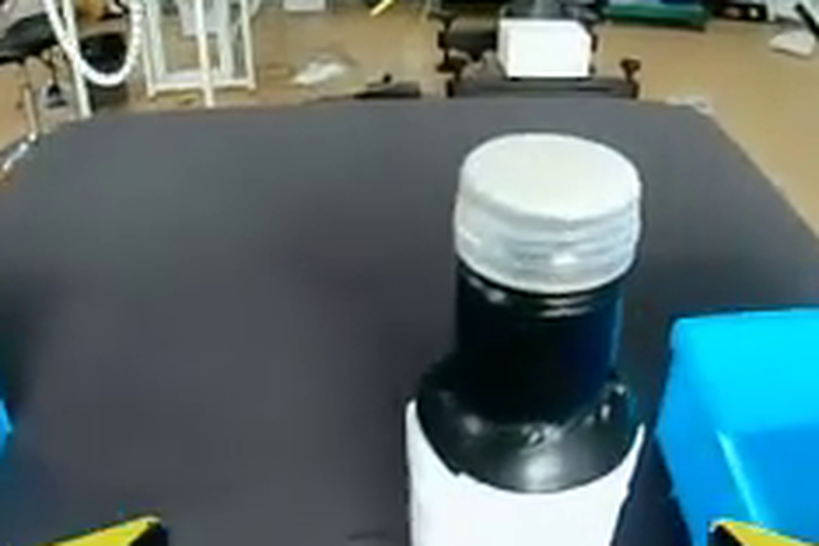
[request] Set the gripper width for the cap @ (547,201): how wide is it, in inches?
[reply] 1.5 inches
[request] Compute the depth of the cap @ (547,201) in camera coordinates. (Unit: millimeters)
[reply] 149 millimeters
